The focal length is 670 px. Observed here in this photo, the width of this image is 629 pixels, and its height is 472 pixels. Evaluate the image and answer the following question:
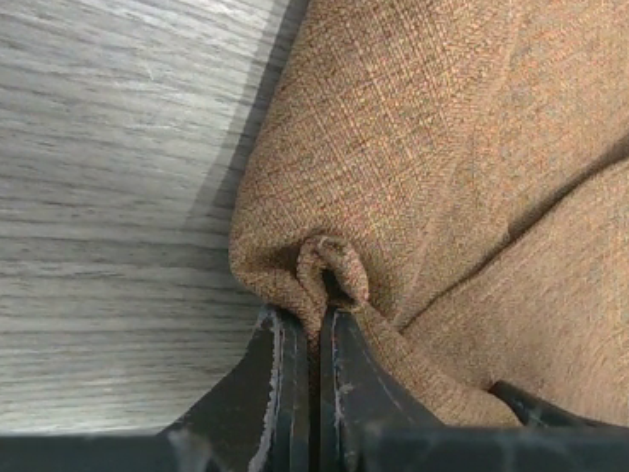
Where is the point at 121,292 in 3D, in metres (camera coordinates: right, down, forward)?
(-0.040, 0.012, 0.139)

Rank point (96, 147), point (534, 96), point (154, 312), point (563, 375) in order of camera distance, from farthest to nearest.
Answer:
point (563, 375), point (534, 96), point (154, 312), point (96, 147)

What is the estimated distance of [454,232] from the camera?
189 millimetres

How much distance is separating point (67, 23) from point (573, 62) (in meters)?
0.142

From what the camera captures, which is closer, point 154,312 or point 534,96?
point 154,312

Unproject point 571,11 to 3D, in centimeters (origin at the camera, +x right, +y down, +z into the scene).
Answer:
(7.1, -6.2, 18.4)

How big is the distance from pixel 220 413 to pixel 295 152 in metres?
0.070

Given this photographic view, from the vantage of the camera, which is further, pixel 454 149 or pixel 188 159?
pixel 454 149

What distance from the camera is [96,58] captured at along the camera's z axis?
0.119m

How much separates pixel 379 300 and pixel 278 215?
0.042m

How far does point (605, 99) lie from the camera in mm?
209

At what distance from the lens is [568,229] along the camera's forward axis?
0.219 m

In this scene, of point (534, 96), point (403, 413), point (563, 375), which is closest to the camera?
point (403, 413)

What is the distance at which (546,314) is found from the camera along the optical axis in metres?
0.228

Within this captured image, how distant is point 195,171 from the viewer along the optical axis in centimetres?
13.9

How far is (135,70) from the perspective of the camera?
0.124 metres

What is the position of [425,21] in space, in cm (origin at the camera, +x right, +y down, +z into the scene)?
(2.4, -4.7, 14.5)

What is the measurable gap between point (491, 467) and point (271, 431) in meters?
0.049

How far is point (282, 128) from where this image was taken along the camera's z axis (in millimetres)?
140

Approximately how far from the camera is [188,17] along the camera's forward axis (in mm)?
126

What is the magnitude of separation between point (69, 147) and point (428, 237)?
94mm

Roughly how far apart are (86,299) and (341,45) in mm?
74

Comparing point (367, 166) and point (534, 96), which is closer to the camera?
point (367, 166)
